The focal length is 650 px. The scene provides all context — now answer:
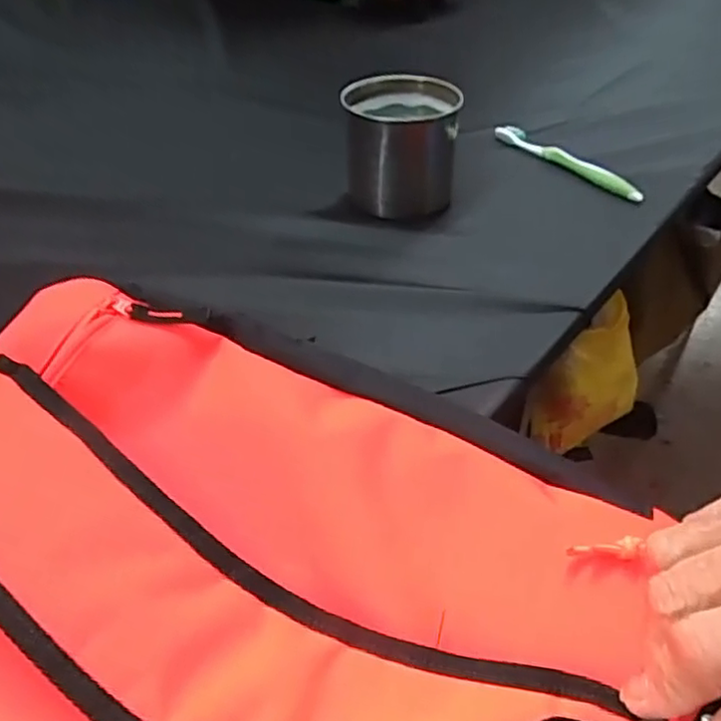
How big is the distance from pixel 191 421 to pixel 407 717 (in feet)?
0.60

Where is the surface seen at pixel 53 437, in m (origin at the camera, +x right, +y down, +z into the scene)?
(-0.140, 0.035, 0.298)

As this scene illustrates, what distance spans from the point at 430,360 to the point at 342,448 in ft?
0.42

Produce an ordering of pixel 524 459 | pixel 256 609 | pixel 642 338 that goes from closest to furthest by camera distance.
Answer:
pixel 256 609 < pixel 524 459 < pixel 642 338

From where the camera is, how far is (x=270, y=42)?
4.131 feet

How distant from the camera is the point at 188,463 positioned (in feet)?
1.10

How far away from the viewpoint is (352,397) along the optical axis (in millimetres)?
371

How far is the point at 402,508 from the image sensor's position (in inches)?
12.76

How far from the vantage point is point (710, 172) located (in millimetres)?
651

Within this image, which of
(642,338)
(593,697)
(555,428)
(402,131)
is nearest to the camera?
(593,697)

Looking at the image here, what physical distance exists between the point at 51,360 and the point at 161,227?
0.755 ft

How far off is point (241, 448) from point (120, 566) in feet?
0.30

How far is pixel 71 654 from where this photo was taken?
9.82 inches

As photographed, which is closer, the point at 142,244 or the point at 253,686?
the point at 253,686

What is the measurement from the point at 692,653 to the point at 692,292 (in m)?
0.92

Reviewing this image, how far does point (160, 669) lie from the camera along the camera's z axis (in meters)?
0.25

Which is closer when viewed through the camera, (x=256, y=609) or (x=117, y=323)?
(x=256, y=609)

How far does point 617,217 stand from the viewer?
1.935 feet

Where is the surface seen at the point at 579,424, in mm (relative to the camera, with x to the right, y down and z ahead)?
(264, 78, 789)

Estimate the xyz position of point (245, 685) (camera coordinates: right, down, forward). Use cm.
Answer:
(-4.4, 12.4, 25.0)

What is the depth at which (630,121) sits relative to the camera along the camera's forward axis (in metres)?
0.79

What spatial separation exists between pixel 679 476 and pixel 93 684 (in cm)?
126.9
